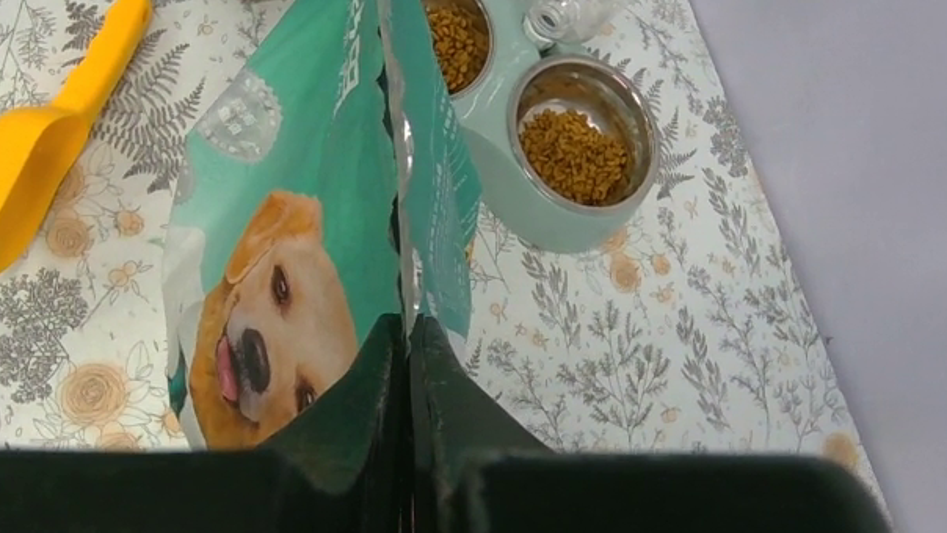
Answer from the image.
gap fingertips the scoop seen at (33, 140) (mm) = 351
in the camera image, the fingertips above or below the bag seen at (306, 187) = below
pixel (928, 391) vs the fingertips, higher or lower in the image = lower
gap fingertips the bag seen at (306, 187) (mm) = 80
